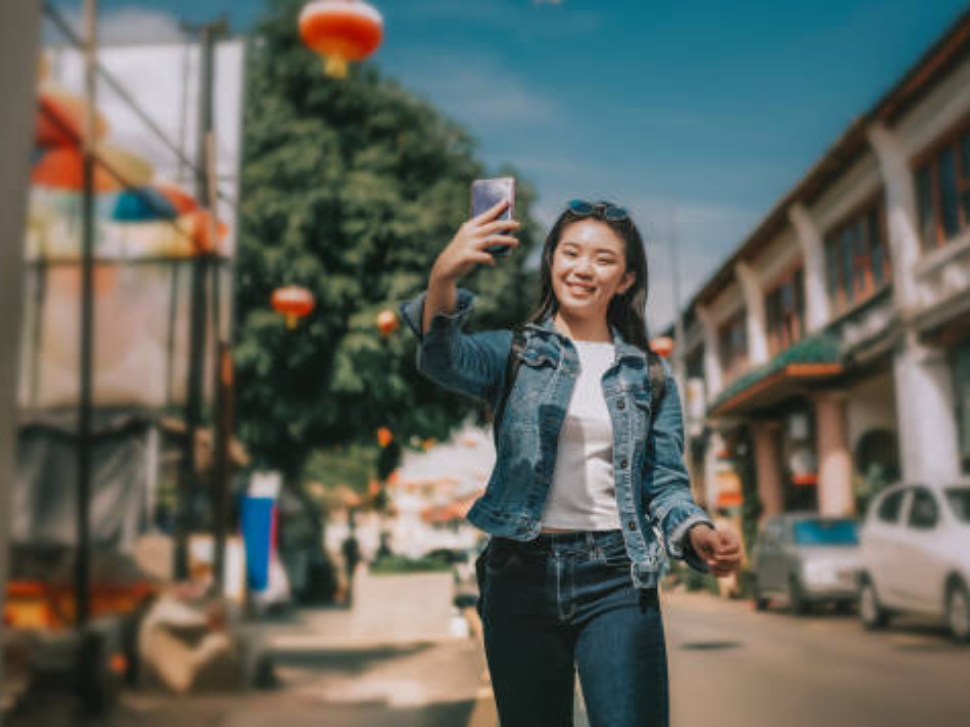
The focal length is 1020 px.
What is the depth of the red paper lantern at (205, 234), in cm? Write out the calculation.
Edges: (194, 209), (216, 253)
True size ≈ 23.5 cm
Size in pixels = √((216 − 194)² + (253 − 209)²) = 49 px
Distance = focal length × true size ÷ size in pixels = 1020 × 23.5 ÷ 49 = 489.2 cm
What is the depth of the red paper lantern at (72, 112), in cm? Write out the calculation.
Edges: (36, 130), (107, 130)
True size ≈ 25.0 cm
Size in pixels = 107 − 36 = 71 px
Distance = focal length × true size ÷ size in pixels = 1020 × 25.0 ÷ 71 = 359.2 cm
